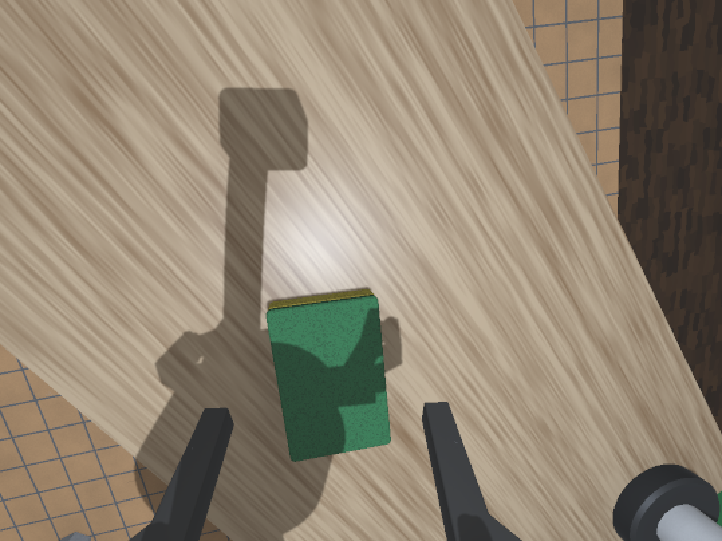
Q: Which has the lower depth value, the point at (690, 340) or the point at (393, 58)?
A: point at (393, 58)
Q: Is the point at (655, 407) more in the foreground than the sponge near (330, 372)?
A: Nope
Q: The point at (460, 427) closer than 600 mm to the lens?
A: Yep
